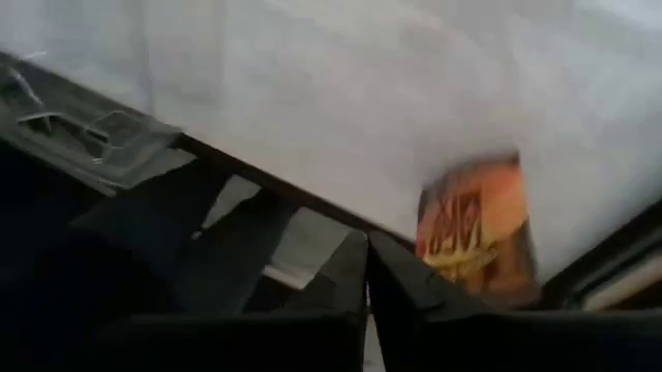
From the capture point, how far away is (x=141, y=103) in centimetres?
33.4

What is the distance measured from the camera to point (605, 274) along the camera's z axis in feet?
0.85

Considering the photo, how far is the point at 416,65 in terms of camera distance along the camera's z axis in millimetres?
226

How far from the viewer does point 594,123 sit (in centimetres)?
21.0

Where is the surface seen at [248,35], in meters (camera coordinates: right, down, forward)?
(-0.066, -0.114, 0.253)

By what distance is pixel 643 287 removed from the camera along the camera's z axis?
0.26 meters

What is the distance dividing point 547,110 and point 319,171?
18.3 centimetres

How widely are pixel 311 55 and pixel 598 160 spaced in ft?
0.69

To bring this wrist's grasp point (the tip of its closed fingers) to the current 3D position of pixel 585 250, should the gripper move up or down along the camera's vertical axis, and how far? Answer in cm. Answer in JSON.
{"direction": "down", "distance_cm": 3.4}

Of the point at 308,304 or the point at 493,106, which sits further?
the point at 493,106

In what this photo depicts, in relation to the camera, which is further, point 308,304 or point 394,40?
point 394,40

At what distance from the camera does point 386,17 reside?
0.702 ft

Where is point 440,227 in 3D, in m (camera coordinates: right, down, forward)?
(0.068, 0.027, 0.220)

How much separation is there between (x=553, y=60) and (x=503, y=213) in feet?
0.32

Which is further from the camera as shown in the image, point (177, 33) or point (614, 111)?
point (177, 33)

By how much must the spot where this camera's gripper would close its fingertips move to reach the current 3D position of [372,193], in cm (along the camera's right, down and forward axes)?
(2.3, -1.2, 19.5)

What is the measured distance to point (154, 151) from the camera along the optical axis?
1.061 feet

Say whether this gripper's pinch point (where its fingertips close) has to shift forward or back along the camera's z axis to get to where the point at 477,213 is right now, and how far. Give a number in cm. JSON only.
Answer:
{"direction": "forward", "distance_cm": 9.8}

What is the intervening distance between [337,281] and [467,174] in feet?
0.67

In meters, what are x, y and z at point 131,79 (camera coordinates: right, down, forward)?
(-0.195, -0.103, 0.318)

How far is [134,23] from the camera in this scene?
0.916 ft

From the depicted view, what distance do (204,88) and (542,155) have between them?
0.28 metres

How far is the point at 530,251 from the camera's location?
17.4 cm

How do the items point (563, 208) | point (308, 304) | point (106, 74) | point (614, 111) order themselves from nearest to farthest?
point (308, 304) < point (614, 111) < point (563, 208) < point (106, 74)

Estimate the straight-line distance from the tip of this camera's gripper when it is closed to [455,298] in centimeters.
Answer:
4.8

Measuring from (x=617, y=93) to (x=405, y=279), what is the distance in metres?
0.21

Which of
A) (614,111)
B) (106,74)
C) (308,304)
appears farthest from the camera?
(106,74)
